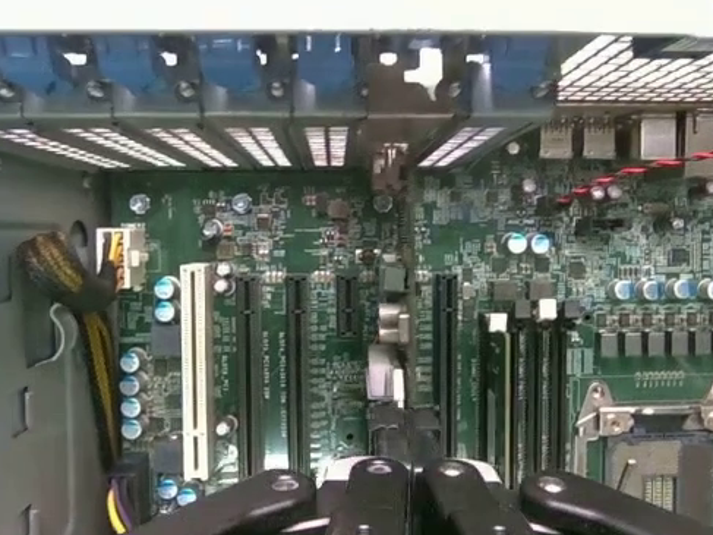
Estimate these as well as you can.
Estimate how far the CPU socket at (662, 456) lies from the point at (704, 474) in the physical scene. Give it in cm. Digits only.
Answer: 2.2
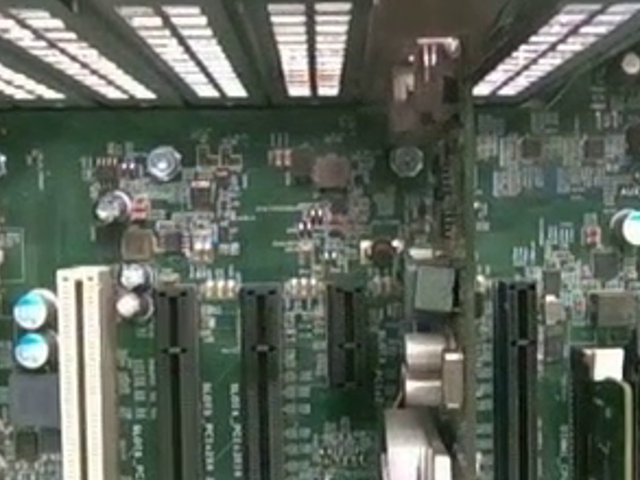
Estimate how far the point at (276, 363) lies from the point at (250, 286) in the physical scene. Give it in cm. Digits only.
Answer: 1.9
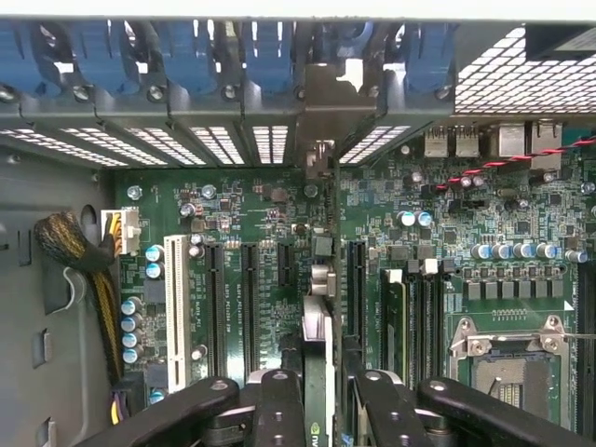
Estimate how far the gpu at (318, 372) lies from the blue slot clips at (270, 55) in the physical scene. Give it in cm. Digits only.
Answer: 10.1
